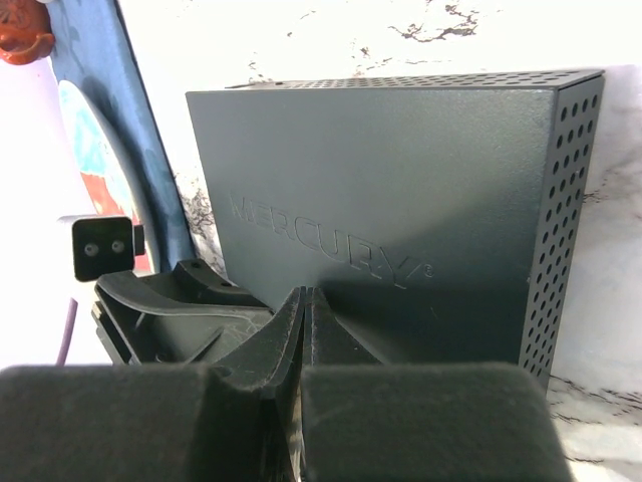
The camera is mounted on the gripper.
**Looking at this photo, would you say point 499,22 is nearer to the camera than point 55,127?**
Yes.

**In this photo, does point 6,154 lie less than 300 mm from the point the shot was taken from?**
No.

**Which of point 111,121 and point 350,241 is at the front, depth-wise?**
point 350,241

